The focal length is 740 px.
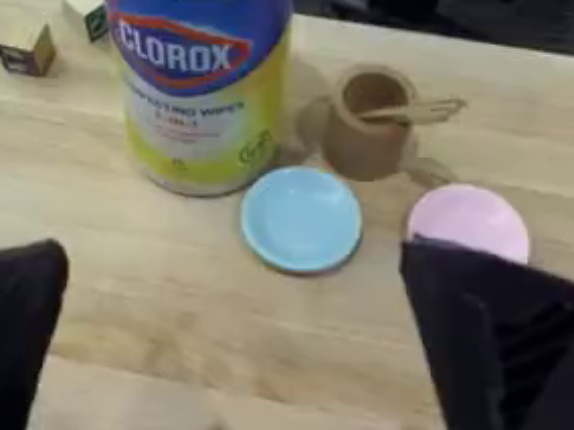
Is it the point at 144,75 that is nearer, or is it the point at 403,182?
the point at 144,75

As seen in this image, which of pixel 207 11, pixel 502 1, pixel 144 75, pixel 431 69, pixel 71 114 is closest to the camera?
pixel 207 11

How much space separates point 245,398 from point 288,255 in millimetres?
95

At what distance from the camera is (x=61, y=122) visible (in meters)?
0.529

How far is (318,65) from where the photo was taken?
1.888 feet

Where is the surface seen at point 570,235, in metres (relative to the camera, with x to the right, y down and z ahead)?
(0.191, 0.014, 0.518)

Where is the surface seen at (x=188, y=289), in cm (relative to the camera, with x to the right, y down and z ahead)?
(-6.4, 4.8, 47.3)

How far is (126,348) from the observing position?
45.0 cm

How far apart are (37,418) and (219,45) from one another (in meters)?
0.240

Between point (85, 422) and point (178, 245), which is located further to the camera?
point (178, 245)

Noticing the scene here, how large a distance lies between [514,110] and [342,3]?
3.885ft

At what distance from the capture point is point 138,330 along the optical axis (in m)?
0.457

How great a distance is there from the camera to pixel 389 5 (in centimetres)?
163.6

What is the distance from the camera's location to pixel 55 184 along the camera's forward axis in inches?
19.79

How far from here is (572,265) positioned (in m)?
0.507

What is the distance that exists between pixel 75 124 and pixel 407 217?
24.6cm

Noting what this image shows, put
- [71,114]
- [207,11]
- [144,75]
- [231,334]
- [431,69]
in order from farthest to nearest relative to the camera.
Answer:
1. [431,69]
2. [71,114]
3. [231,334]
4. [144,75]
5. [207,11]

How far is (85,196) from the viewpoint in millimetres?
500

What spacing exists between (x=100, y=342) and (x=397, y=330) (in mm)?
185

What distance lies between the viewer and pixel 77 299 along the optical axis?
463 millimetres

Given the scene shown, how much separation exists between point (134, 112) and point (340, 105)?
0.133 metres

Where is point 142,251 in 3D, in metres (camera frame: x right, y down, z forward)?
(-0.096, 0.024, 0.484)
